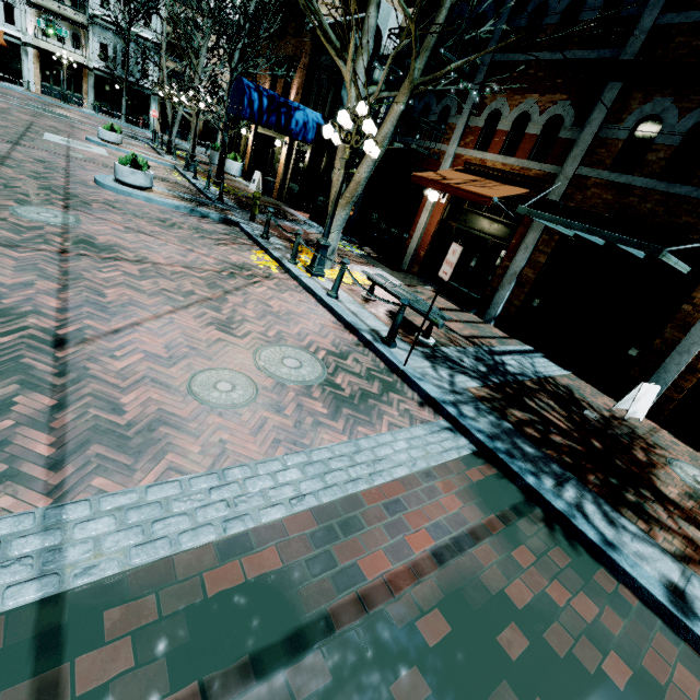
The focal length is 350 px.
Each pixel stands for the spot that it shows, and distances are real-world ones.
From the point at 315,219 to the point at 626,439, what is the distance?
46.7ft

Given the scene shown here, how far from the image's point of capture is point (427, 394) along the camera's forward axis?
5.14 meters

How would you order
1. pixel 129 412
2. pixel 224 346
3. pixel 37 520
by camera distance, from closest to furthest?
pixel 37 520 < pixel 129 412 < pixel 224 346

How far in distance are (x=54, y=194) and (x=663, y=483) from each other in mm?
12974

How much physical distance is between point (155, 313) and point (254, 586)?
155 inches

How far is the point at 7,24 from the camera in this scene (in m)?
27.9

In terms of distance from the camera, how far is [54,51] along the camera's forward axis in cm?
2995

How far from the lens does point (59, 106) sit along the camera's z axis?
89.1ft

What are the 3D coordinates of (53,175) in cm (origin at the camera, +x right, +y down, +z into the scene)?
(-797, -468, 939)

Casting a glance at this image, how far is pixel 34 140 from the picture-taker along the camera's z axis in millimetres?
12664

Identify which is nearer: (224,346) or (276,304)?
(224,346)

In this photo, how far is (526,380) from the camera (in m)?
7.02

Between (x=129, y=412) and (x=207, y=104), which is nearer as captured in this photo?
(x=129, y=412)

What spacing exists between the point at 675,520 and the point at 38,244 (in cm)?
989

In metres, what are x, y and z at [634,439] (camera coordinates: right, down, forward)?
(5.02, 1.57, 6.17)

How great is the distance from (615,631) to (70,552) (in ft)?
13.3

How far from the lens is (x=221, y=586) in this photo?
2227mm

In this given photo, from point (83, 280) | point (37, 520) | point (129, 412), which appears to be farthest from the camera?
point (83, 280)

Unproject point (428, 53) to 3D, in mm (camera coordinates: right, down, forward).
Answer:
(1577, -5989, 7059)

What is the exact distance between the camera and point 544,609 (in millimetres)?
2818

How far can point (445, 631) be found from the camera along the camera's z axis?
2.43 metres

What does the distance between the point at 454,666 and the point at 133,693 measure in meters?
1.85

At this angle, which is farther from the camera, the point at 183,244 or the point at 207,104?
the point at 207,104
